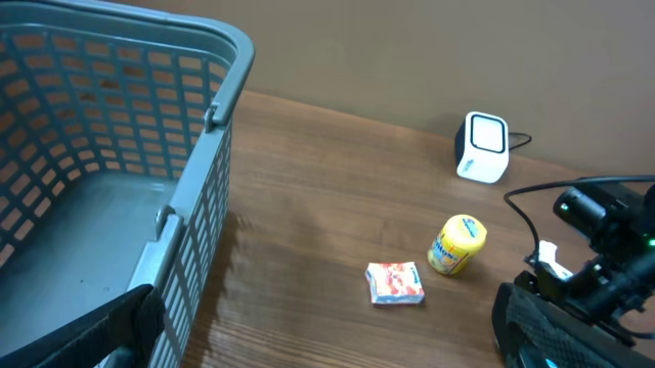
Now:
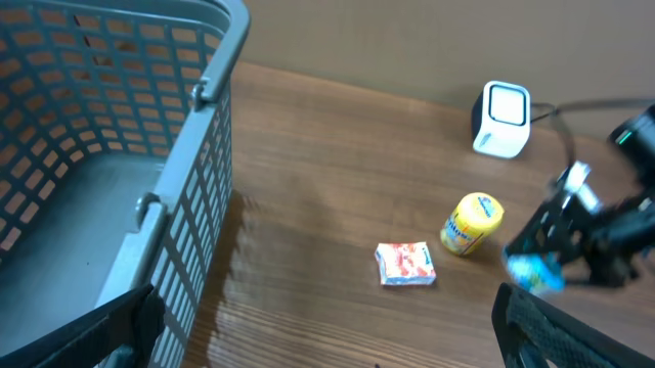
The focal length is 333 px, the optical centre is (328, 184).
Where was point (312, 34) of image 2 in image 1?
[305, 64]
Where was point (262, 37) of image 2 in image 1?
[257, 65]
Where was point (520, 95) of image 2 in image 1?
[499, 125]
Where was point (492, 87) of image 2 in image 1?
[473, 117]
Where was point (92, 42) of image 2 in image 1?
[101, 67]
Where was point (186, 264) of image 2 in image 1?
[187, 278]
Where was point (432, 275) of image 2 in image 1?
[420, 294]
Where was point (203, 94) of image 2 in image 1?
[214, 117]
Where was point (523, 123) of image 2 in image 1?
[502, 150]
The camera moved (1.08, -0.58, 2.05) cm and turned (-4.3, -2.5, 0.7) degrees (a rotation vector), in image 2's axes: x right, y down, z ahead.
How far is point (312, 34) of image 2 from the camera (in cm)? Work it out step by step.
Same point in image 1: (305, 64)
Lens distortion: small
With the camera's turn undone = (305, 64) rotated by (4.3, 2.5, -0.7) degrees = (317, 35)
Shift in x = 317 - 312 = 5 px, too small to triangulate
Depth ≈ 67.3 cm
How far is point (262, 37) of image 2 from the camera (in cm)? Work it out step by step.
Same point in image 1: (257, 65)
Lens distortion: small
With the camera's turn undone = (257, 65) rotated by (4.3, 2.5, -0.7) degrees = (269, 38)
Shift in x = 269 - 262 = 7 px, too small to triangulate
Depth ≈ 69.8 cm
